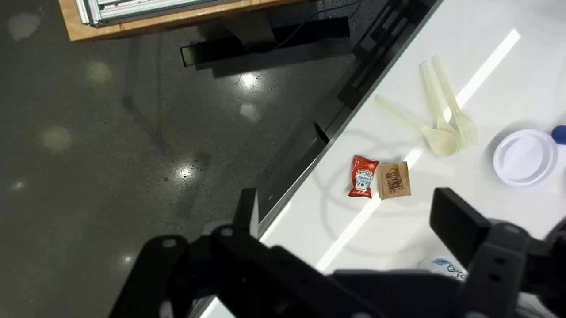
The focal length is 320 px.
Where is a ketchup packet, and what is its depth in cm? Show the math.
Location: (364, 176)
Opposite edges: (358, 196), (366, 158)
Size in the image = √((366 − 358)² + (196 − 158)²) = 39 px
True size ≈ 6.2 cm
Depth = focal length × true size / size in the image = 320 × 6.2 / 39 = 50.9 cm
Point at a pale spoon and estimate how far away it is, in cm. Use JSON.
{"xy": [442, 141], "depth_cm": 49.5}
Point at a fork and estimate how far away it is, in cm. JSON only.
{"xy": [465, 128], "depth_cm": 48.8}
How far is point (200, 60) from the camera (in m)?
1.199
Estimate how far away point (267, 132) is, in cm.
136.8
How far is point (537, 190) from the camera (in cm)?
51.2
